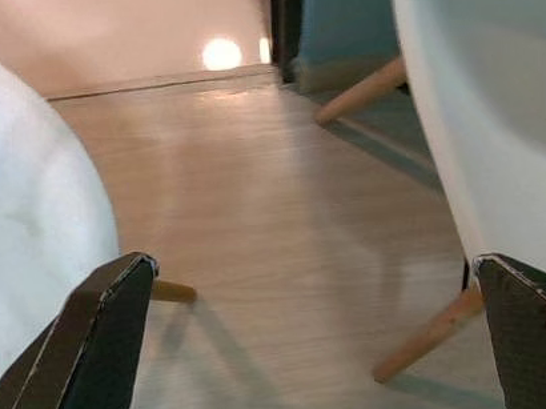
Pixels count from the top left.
<question>If you stretched a string from the spot at (179, 161) straight to the wood floor at pixel (265, 231), how long would it be (meters)? Just the number.</question>
<answer>0.176</answer>
<question>Find the distance between the spot at (263, 332) and the camera. Use meters. Just the number.</question>
<answer>0.742</answer>
<question>Tell me how far it is between the spot at (281, 332) and the spot at (280, 257). Use meters. Just the number.</question>
<answer>0.107</answer>
<question>Next: the spot at (474, 103) or the wood floor at pixel (265, 231), which is closer to the camera?</question>
<answer>spot at (474, 103)</answer>
<question>The spot at (309, 241) is how far from the spot at (263, 332) (meters)? Just the number.</question>
<answer>0.148</answer>
